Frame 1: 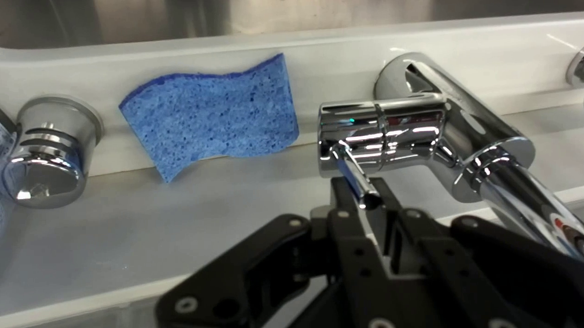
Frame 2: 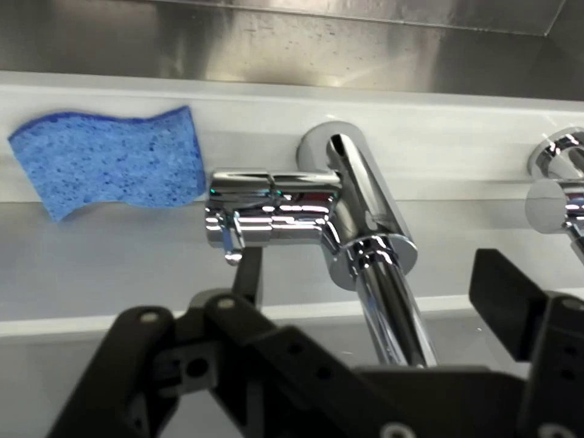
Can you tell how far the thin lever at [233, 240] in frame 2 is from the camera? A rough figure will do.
26 cm
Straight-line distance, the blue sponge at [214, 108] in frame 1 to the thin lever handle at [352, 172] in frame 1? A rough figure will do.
11 cm
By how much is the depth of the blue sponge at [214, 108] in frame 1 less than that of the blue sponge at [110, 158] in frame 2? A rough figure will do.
6 cm
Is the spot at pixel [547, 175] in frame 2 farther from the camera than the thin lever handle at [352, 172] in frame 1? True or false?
true
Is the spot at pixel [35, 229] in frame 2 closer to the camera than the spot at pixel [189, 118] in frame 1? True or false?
false
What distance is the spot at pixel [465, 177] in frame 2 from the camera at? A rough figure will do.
38 cm
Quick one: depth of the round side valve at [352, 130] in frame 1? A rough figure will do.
20 cm
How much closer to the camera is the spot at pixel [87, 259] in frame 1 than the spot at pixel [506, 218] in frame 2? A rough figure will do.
19 cm
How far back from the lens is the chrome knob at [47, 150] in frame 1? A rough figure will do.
18 cm
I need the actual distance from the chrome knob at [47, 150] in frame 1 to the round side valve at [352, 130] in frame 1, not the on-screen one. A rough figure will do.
17 cm
